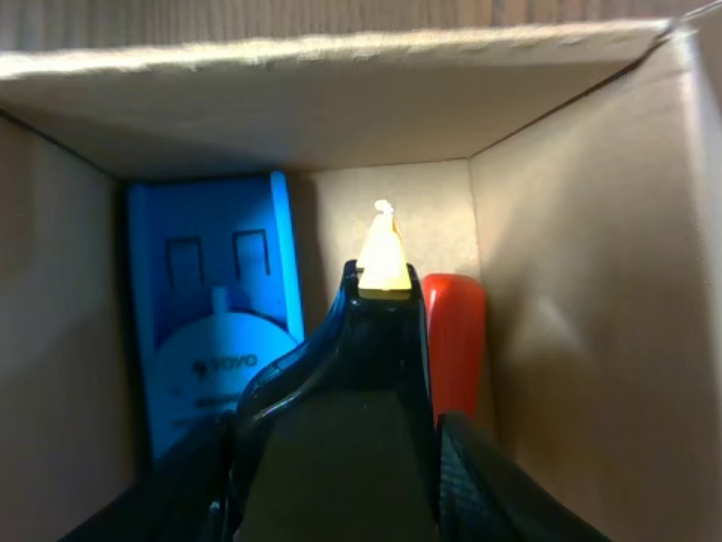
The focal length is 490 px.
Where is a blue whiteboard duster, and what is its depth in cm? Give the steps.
Location: (211, 226)
Edges: (135, 323), (300, 305)
Size in the image = √((300 − 135)² + (323 − 305)²) = 166 px
Actual size ≈ 5.1 cm
Distance from the camera = focal length × actual size ÷ size in the image = 490 × 5.1 ÷ 166 = 15.1 cm
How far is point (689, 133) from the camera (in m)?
0.095
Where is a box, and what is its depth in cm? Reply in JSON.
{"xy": [531, 134], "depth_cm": 14.8}
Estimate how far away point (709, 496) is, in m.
0.100
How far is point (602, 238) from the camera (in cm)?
12.2
